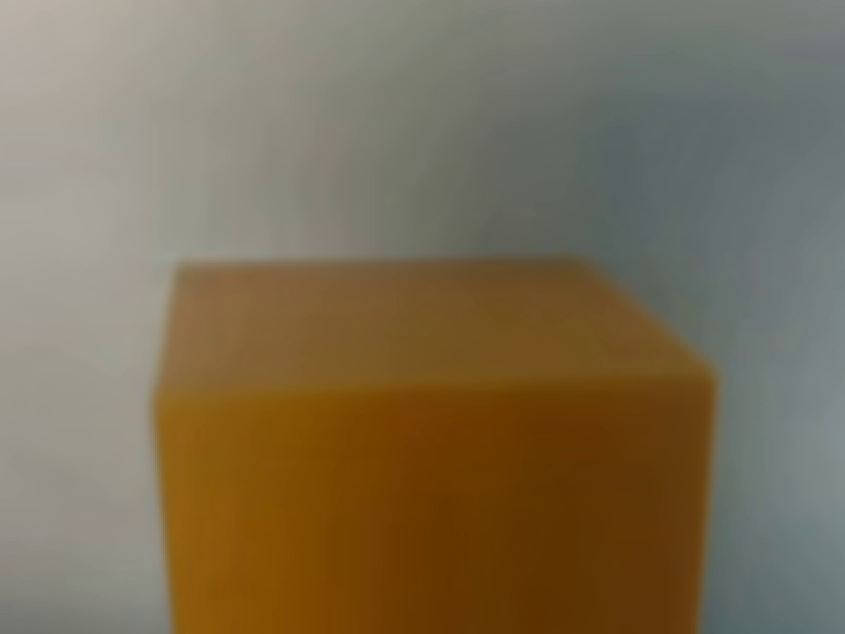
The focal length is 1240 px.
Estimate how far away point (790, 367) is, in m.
0.14
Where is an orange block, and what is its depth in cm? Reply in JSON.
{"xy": [433, 468], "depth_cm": 9.4}
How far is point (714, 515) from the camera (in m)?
0.14
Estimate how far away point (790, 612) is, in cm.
14.8
